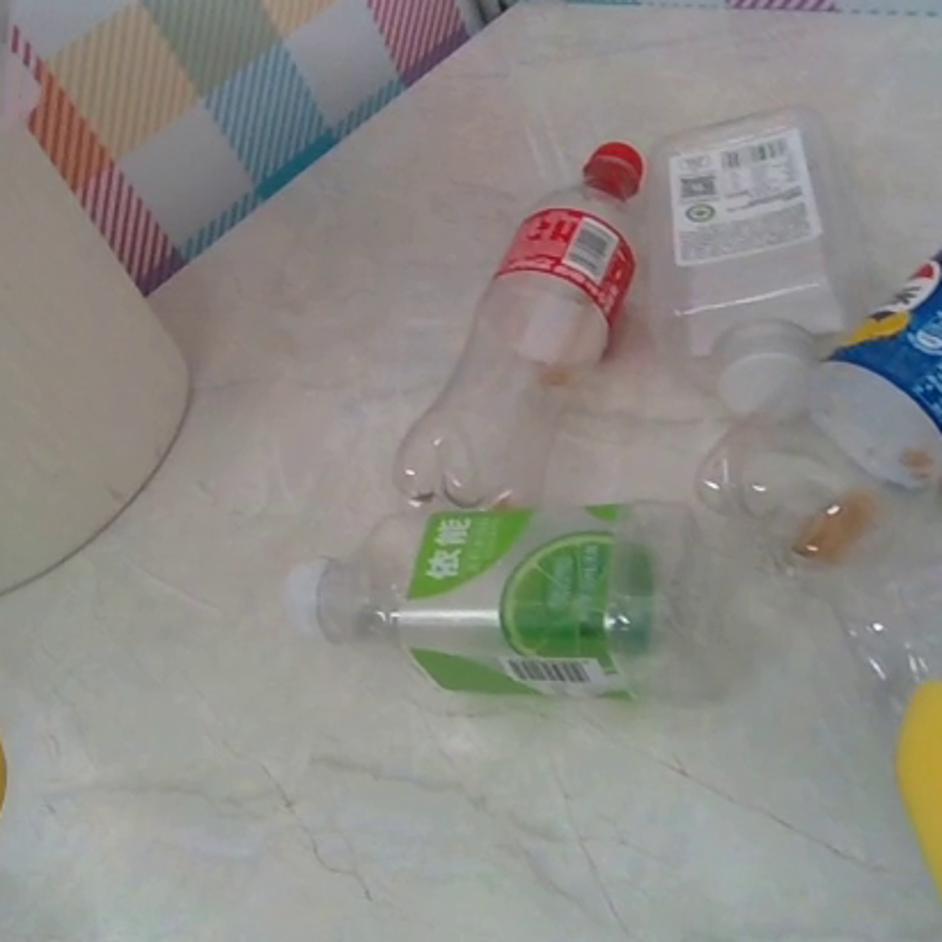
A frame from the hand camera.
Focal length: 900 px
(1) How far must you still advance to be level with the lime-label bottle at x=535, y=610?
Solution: About 16.2 cm along the axis.
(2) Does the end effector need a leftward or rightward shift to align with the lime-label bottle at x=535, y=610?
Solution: Right for the lime-label bottle at x=535, y=610.
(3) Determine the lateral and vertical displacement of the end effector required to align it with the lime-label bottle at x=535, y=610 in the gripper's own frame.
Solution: Shift 3.1 cm to the right and 11.8 cm down.
